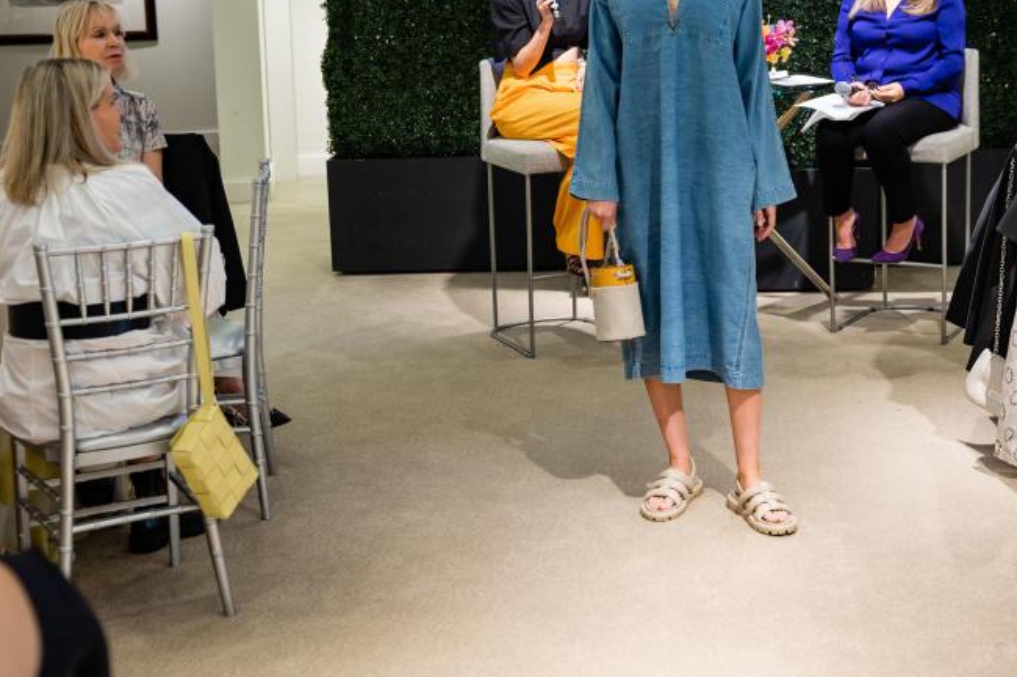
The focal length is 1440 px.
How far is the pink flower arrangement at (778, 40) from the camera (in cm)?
570.3
